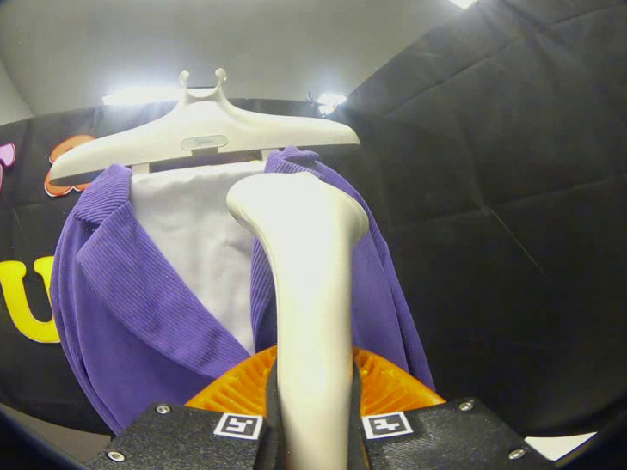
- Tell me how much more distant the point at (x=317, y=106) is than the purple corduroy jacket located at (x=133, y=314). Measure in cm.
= 92.1
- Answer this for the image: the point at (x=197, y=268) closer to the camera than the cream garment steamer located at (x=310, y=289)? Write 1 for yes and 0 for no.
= 0
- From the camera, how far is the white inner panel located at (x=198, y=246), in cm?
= 25.5
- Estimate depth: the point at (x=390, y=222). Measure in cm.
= 83.5
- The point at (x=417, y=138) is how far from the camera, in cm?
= 73.1
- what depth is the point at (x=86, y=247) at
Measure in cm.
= 19.0
